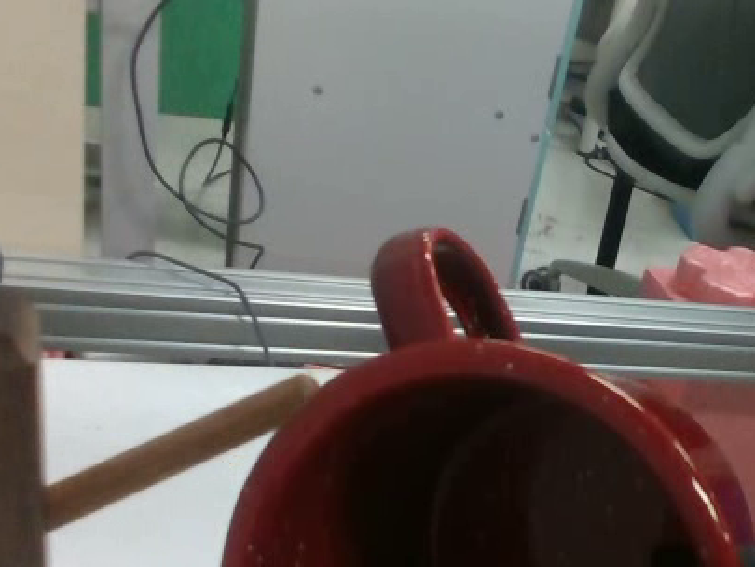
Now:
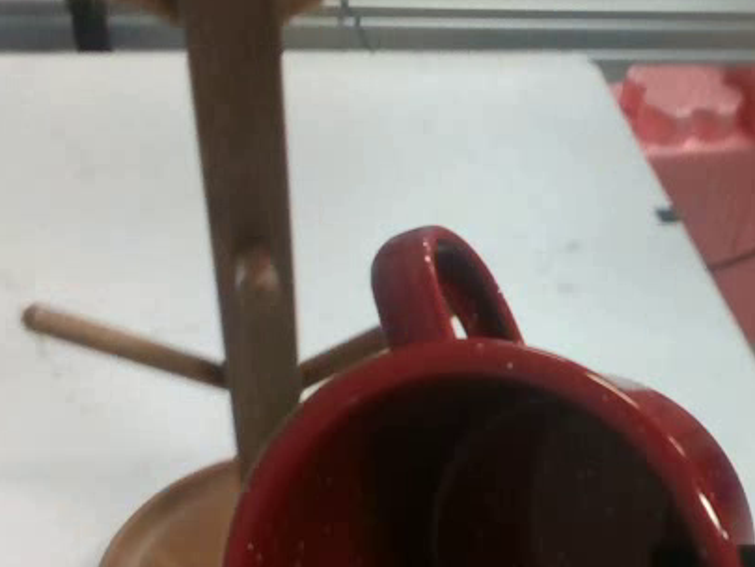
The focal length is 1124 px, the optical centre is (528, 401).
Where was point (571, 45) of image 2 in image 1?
hidden
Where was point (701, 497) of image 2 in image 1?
moved
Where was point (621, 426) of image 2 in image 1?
moved
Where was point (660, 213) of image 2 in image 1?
hidden
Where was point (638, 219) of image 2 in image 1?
hidden
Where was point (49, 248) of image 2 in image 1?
out of view
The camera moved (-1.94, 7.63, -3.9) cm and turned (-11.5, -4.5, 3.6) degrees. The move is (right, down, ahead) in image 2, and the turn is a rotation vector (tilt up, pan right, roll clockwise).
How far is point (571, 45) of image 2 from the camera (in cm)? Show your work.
Same point in image 1: hidden, so can't triangulate
Depth ≈ 103.1 cm
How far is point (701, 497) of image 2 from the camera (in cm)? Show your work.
Same point in image 1: it moved, so can't triangulate
Depth ≈ 16.6 cm
